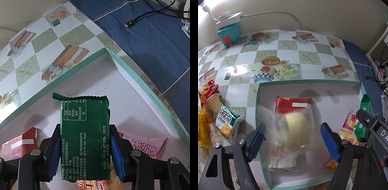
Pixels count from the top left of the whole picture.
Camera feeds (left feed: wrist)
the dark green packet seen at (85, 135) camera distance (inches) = 3.8
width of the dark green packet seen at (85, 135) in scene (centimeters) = 3.8
